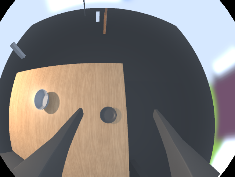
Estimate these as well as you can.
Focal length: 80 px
How far is the bowl @ (108, 114) from the fingertips, broken down into sideways, up-down and forward-back?
[1] 0.051 metres right; 0.203 metres up; 0.224 metres forward [2] 0.051 metres right; 0.203 metres down; 0.224 metres forward [3] 0.051 metres left; 0.203 metres down; 0.224 metres forward [4] 0.051 metres left; 0.203 metres up; 0.224 metres forward
3
